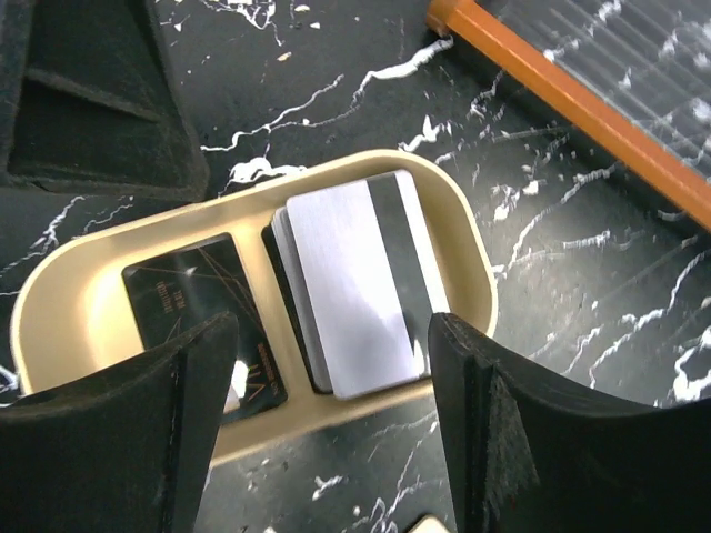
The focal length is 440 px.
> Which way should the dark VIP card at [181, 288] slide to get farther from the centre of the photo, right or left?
left
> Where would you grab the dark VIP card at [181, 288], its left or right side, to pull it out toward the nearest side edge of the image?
left
